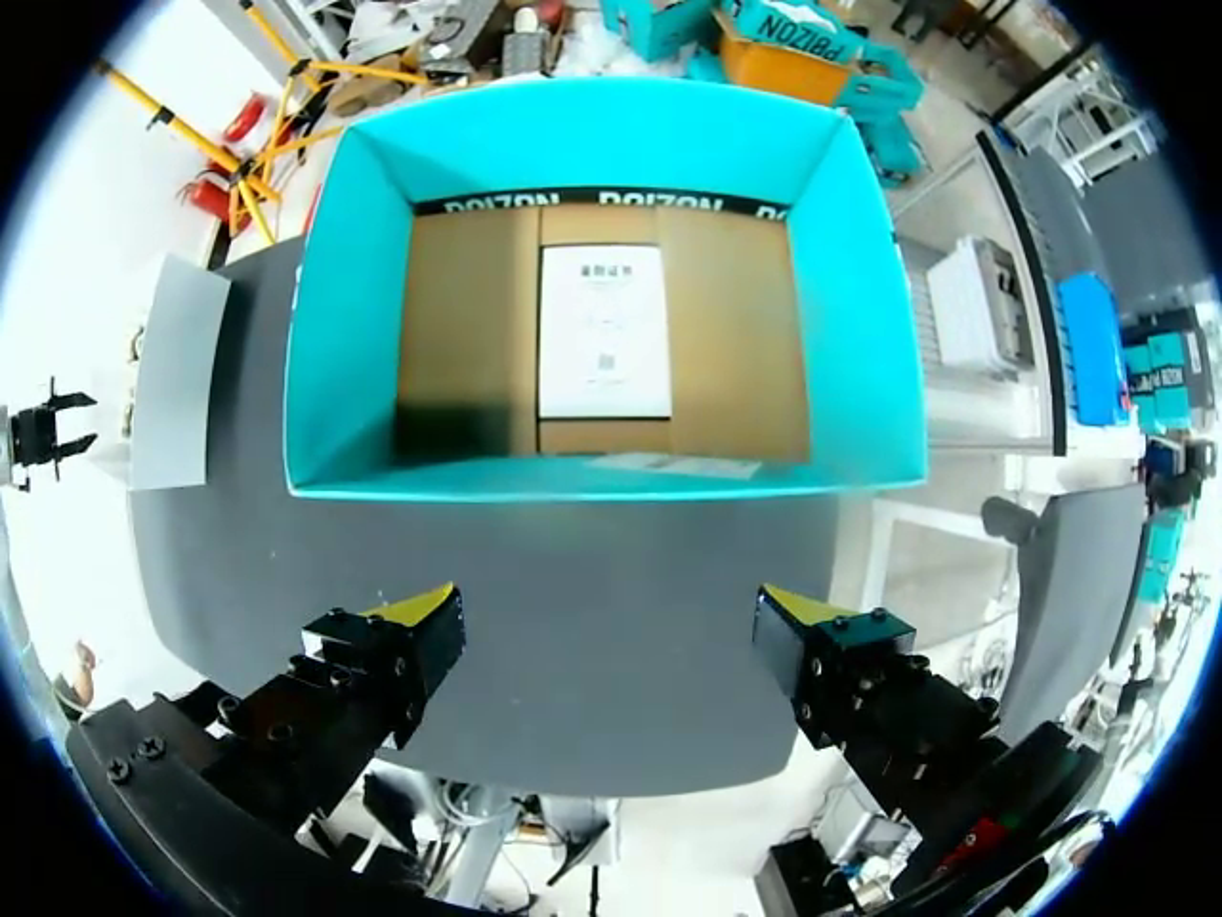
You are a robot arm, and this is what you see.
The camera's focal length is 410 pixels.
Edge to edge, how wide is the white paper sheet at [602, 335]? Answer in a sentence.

The white paper sheet at [602, 335] measures 11.4 cm across.

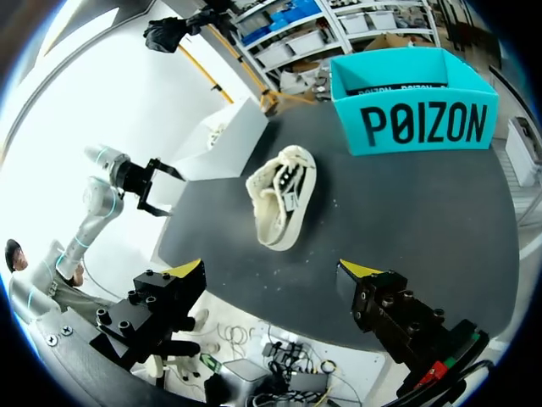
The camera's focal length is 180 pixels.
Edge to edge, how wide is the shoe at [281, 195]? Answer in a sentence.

The shoe at [281, 195] measures 13.9 cm across.

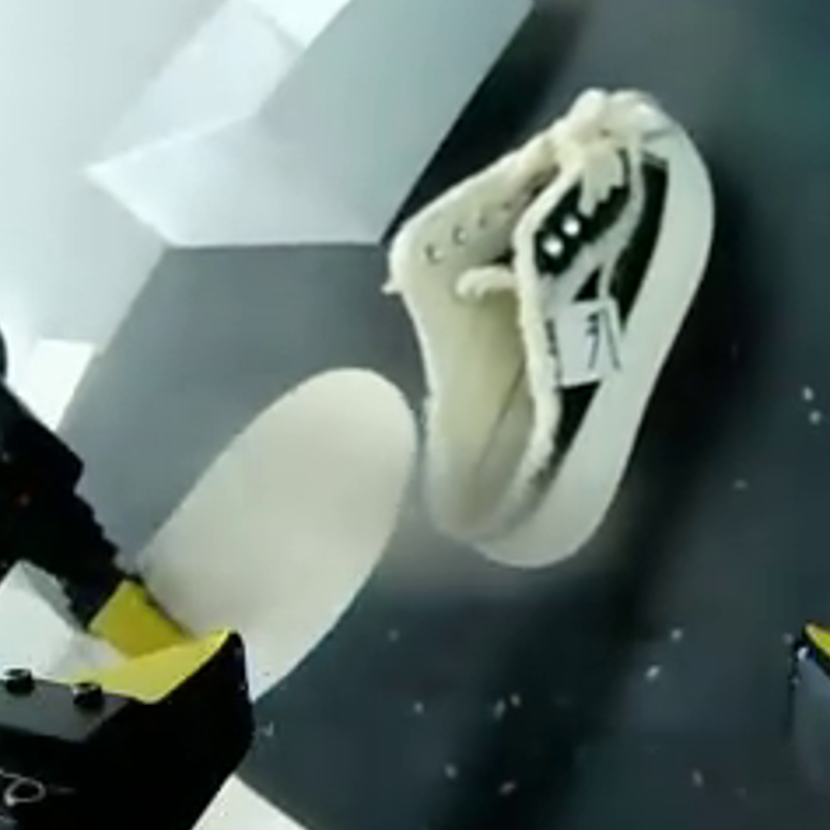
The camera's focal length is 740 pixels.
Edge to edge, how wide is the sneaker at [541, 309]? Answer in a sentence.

The sneaker at [541, 309] measures 13.7 cm across.

